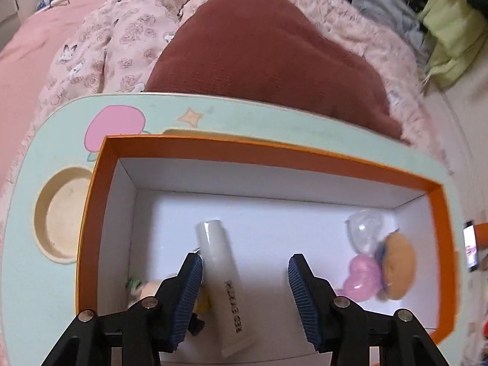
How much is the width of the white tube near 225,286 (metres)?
0.020
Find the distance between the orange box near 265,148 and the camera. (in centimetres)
10.7
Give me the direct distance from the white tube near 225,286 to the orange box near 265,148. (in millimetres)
80
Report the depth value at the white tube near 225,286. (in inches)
4.8
